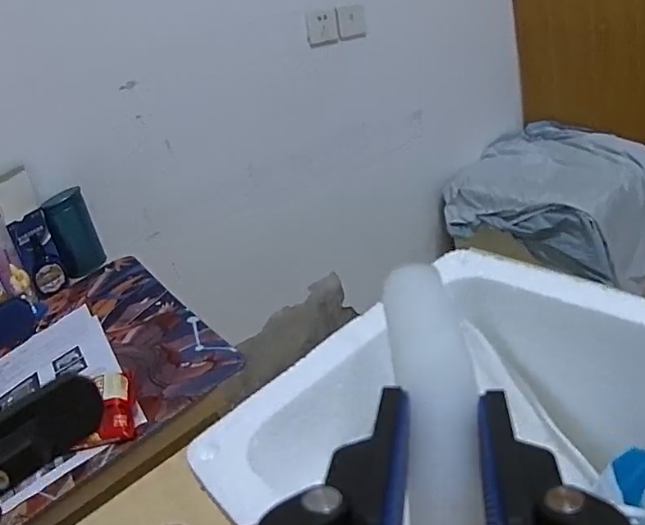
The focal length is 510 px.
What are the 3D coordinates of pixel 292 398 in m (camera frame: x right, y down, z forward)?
(-0.014, 0.055, 0.202)

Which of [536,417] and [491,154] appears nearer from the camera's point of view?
[536,417]

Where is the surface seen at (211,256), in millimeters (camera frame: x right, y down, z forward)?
(-250, -13, 1107)

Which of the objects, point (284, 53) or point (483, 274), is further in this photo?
point (284, 53)

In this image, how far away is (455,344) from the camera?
13.8 cm

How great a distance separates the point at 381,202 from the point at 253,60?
1.756ft

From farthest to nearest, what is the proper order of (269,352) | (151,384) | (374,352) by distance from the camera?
(269,352) → (151,384) → (374,352)

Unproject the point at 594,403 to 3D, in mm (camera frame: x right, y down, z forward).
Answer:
(129, 70, 211)

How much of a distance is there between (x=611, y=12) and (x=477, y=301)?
1.460 metres

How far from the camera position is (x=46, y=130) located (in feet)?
2.716

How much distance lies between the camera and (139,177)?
3.170 ft

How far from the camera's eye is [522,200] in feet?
4.138

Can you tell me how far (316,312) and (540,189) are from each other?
69.1 centimetres

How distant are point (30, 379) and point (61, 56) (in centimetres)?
58.3

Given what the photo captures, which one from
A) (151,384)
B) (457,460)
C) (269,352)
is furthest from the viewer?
(269,352)

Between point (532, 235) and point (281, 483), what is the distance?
118.4cm

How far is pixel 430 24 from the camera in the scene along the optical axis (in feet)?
4.253

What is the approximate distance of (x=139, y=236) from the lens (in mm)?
994

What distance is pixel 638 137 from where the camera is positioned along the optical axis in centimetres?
132.8

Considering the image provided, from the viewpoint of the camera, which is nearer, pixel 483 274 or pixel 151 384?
pixel 483 274

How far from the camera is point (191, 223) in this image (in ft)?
3.483

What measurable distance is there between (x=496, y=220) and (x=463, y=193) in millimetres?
150

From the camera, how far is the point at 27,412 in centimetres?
11.1
